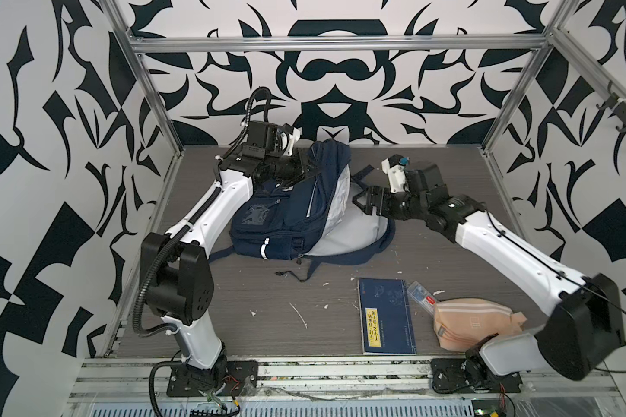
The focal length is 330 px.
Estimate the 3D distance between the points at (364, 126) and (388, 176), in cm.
51.7
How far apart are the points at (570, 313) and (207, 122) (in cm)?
113.2
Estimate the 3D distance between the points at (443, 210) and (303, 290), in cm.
47.2
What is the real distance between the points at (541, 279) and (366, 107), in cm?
82.1
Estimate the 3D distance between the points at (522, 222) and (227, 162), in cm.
98.4
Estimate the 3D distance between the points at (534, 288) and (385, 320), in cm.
43.3
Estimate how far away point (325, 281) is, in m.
0.914
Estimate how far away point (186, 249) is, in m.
0.476
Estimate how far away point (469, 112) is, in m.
1.180
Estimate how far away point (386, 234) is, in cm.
91.8
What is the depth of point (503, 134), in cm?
120.9
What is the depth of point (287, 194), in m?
0.946
